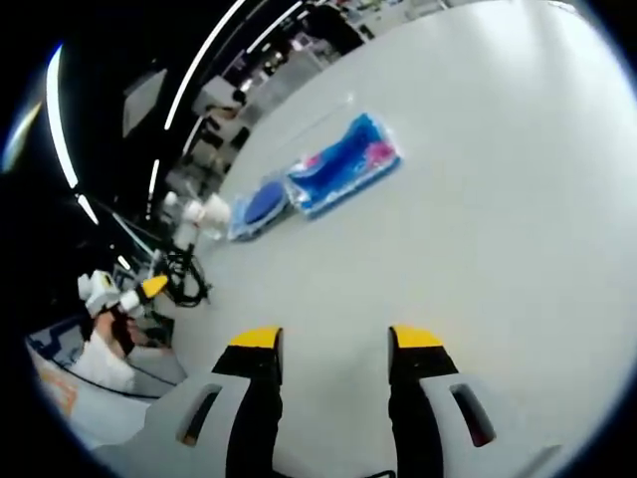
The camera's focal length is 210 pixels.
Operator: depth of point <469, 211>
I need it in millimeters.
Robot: 127 millimeters.
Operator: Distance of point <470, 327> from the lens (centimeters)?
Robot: 9.5 centimeters.
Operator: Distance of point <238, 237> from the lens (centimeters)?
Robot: 37.6 centimeters.
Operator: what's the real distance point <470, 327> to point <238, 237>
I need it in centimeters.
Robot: 38.4 centimeters.
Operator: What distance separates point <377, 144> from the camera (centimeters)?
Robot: 21.0 centimeters.
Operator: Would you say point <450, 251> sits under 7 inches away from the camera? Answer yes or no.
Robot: Yes.
